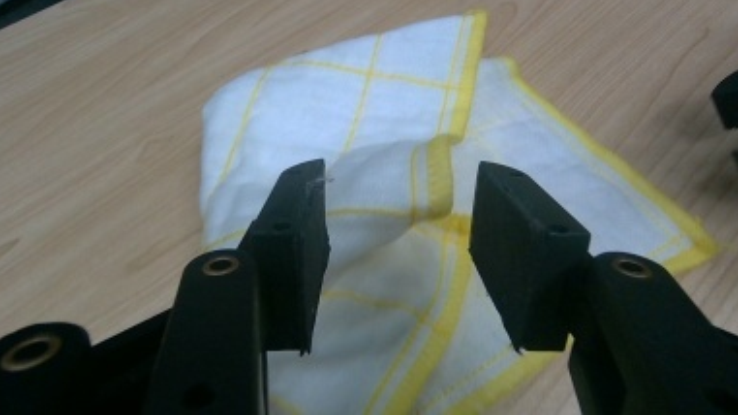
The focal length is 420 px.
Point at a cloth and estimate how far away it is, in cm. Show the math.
Location: (392, 103)
Edge pixels: (371, 36), (516, 385)
Span in pixels = √((516 − 371)² + (385 − 36)²) = 378 px
Actual span ≈ 15.0 cm
Depth = focal length × actual span / span in pixels = 420 × 15.0 / 378 = 16.7 cm
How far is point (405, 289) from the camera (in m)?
0.150
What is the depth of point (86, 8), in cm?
30.4
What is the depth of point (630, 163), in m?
0.185
